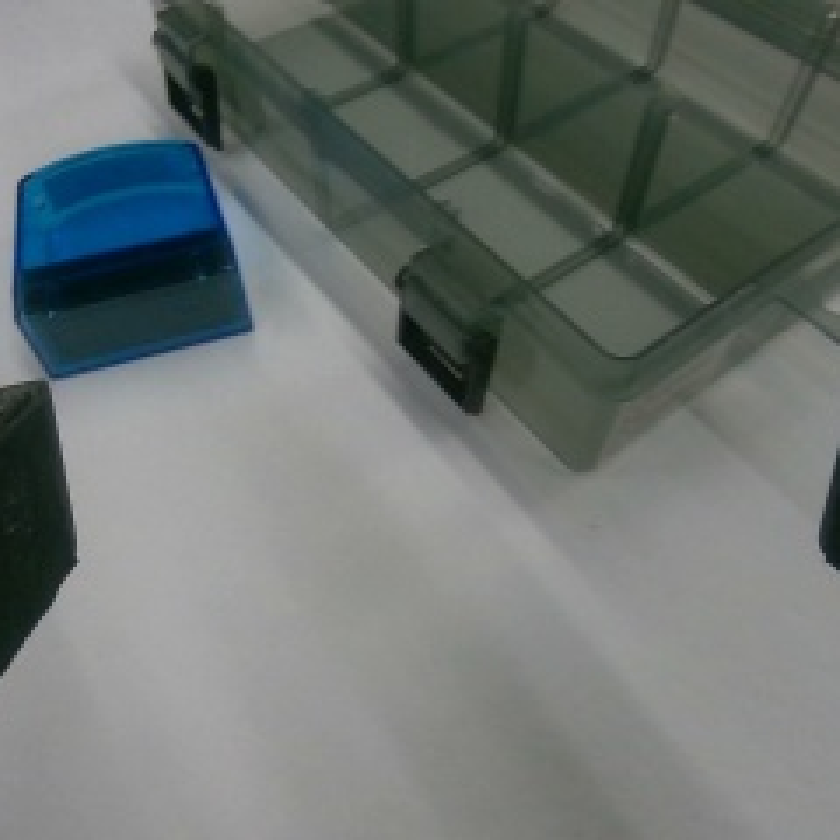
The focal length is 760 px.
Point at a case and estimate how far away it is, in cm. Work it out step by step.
Location: (127, 260)
Endpoints: (14, 279), (225, 227)
Apparent span = √((225 - 14)² + (279 - 227)²) = 217 px
Actual span ≈ 4.9 cm
Distance from the camera = focal length · actual span / apparent span = 760 · 4.9 / 217 = 17.2 cm
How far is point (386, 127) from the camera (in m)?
0.23
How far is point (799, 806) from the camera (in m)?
0.12
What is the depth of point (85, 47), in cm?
26.2
